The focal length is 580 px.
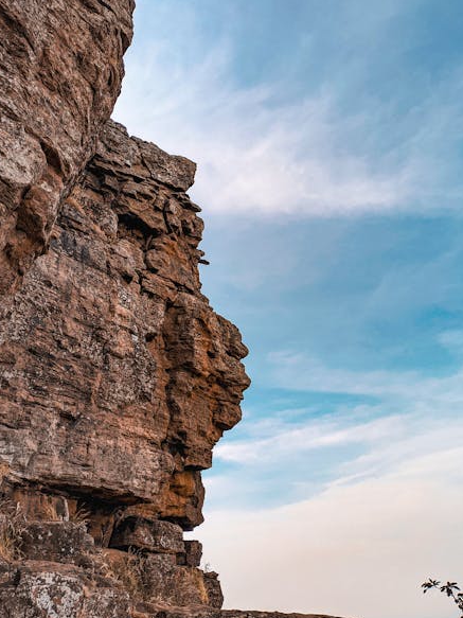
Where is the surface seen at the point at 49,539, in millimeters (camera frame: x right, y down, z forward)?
(-2681, 3380, 8563)

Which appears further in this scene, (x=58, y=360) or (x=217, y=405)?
(x=217, y=405)

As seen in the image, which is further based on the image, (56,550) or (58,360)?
(58,360)

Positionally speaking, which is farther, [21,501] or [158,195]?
[158,195]

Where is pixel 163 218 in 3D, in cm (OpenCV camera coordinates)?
(-233, -309, 1968)

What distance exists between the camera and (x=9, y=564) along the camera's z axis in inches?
279

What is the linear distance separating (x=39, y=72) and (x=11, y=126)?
1.74m

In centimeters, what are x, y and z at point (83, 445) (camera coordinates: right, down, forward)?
(-355, 327, 1389)

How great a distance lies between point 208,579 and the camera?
56.2 ft

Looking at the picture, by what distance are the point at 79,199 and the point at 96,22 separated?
665 cm

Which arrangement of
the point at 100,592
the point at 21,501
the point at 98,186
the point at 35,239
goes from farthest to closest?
the point at 98,186 → the point at 21,501 → the point at 35,239 → the point at 100,592

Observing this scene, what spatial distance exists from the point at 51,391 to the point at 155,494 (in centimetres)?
393

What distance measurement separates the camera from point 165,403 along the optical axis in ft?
56.6

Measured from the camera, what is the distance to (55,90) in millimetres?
10340

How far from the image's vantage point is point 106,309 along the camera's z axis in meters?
15.8

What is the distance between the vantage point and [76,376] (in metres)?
14.4

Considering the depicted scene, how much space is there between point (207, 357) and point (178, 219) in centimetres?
502

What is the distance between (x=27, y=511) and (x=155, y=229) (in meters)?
9.93

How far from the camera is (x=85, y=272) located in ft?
51.3

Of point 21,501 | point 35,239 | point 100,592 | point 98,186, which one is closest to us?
point 100,592

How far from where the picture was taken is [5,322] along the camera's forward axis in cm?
1324

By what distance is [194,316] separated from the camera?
1857cm

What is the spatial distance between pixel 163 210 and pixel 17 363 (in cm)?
842
